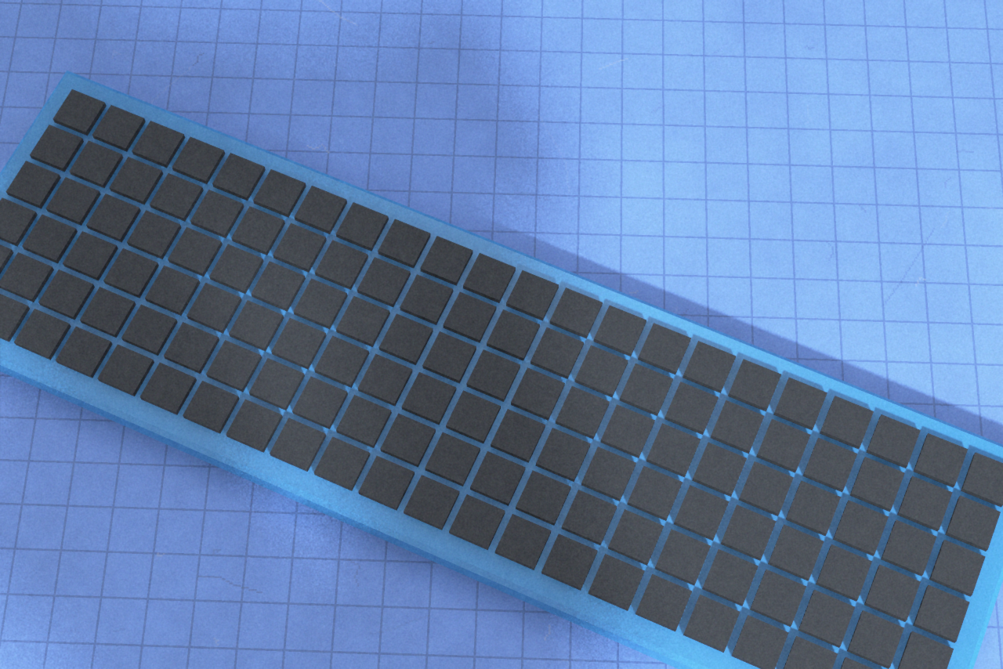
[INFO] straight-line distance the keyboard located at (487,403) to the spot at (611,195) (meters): 0.115
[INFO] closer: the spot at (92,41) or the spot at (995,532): spot at (995,532)
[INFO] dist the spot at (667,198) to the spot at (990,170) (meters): 0.139
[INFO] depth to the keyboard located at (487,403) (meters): 0.639
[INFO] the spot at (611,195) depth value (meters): 0.695
